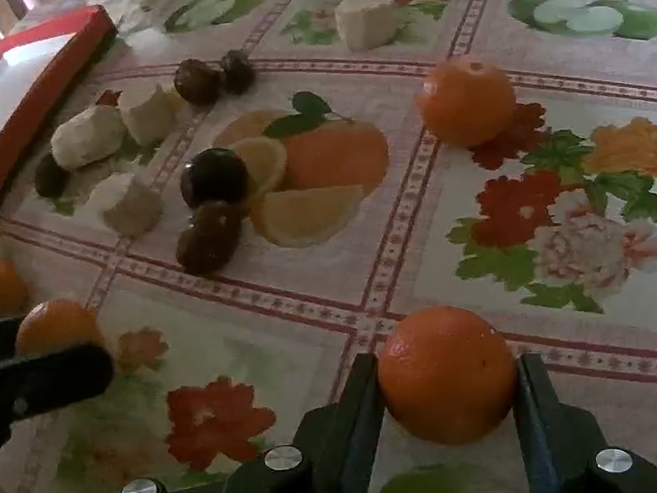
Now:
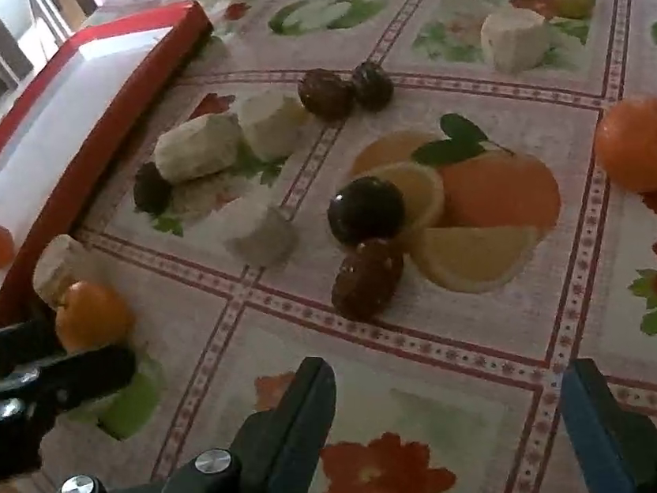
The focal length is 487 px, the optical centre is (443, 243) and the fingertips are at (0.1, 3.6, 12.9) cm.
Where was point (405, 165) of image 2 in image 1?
[254, 139]
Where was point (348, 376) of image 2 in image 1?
[191, 327]
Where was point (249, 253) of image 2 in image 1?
[118, 224]
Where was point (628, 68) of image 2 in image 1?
[475, 38]
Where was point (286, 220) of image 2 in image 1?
[155, 195]
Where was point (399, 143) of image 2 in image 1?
[254, 121]
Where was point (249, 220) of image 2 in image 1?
[114, 194]
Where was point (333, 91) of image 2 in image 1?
[202, 78]
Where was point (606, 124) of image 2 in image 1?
[427, 86]
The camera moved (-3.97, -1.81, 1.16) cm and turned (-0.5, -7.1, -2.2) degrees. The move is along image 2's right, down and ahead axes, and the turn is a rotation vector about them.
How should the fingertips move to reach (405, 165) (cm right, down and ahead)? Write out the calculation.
In image 1: (254, 139)
Lens distortion: too large to triangulate
Depth ~ 19.6 cm
Right of the camera = (x - centre x) * depth / focal length = (405 - 443) * 19.6 / 487 = -1.5 cm
Down from the camera = (y - centre y) * depth / focal length = (165 - 243) * 19.6 / 487 = -3.1 cm
From the fingertips = (right, down, depth) - fingertips = (-1.5, -3.1, 19.6) - (0.1, 3.6, 12.9) = (-1.6, -6.7, 6.7) cm
Would the fingertips close on that exact spot? no
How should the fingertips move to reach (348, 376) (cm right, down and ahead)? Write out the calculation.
In image 1: (191, 327)
Lens distortion: too large to triangulate
Depth ~ 15.3 cm
Right of the camera ~ -3.1 cm
Down from the camera ~ 4.4 cm
From the fingertips = (right, down, depth) - fingertips = (-3.1, 4.4, 15.3) - (0.1, 3.6, 12.9) = (-3.2, 0.8, 2.4) cm
Would the fingertips close on that exact spot? no
